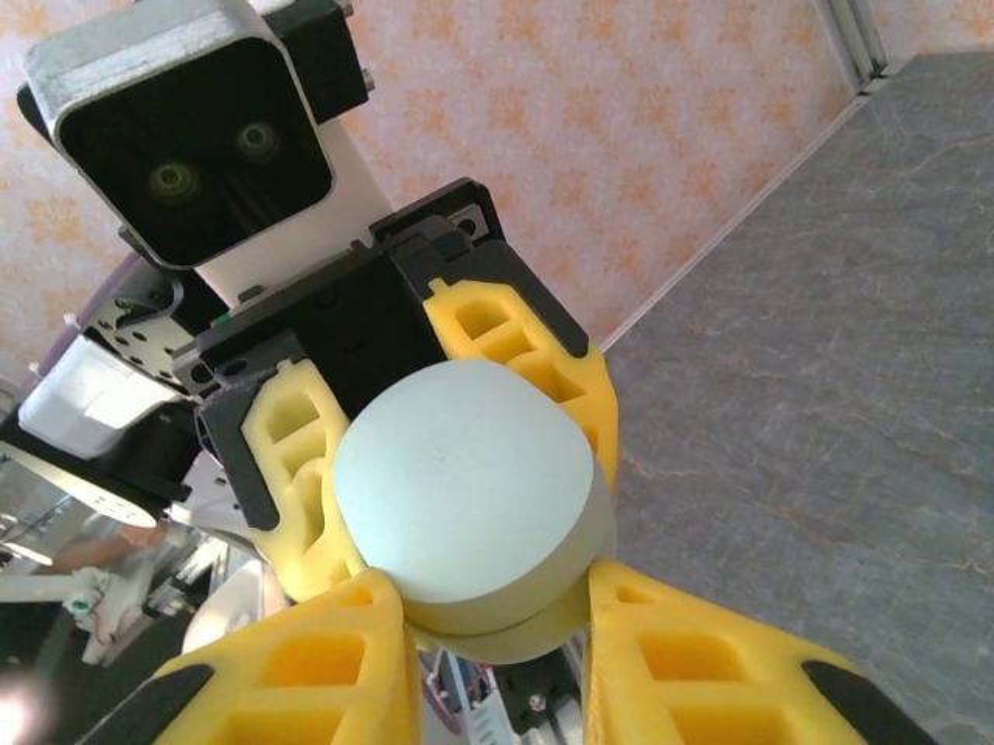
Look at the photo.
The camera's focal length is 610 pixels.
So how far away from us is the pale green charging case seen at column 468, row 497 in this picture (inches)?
around 3.5 inches
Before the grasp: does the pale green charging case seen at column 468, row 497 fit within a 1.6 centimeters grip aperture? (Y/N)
N
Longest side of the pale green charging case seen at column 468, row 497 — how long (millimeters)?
around 50 millimeters
